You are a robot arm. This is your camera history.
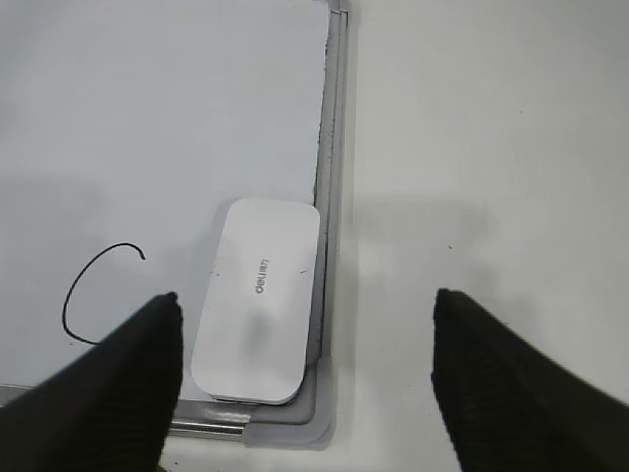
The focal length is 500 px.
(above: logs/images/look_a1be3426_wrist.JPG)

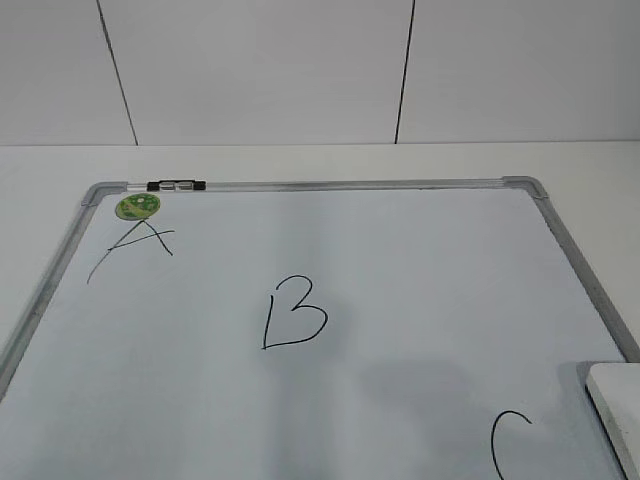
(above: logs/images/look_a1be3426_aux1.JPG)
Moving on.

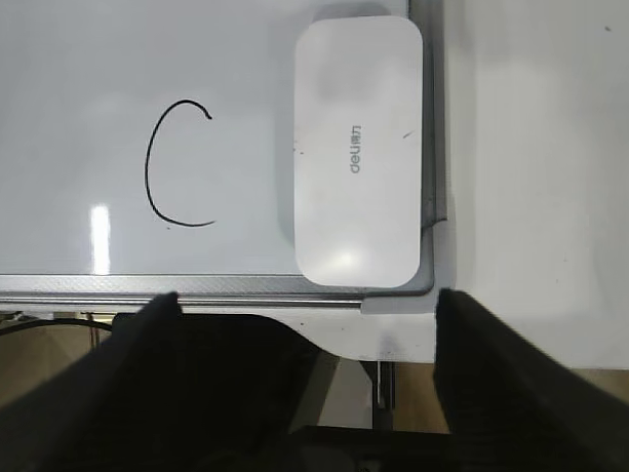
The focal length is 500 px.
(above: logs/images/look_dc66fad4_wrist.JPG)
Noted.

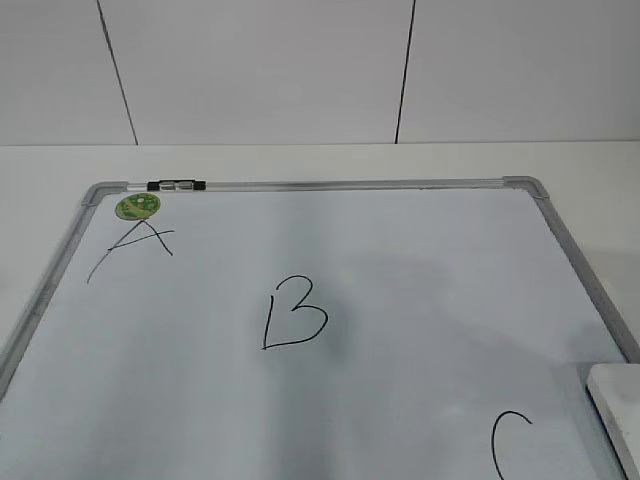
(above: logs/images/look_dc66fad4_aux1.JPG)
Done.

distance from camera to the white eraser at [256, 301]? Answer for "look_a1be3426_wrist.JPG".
The camera is 289 mm from the white eraser at [256, 301].
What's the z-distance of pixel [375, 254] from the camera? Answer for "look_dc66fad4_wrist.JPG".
Its depth is about 243 mm.
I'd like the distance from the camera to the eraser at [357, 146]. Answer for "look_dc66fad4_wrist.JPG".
237 mm, roughly.
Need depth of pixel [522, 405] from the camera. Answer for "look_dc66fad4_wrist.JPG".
I'd estimate 79 mm.
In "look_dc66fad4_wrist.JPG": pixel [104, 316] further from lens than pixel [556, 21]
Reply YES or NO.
YES
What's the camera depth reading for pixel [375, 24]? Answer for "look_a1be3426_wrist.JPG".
Maybe 506 mm.
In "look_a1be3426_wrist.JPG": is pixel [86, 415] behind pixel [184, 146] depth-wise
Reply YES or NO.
NO
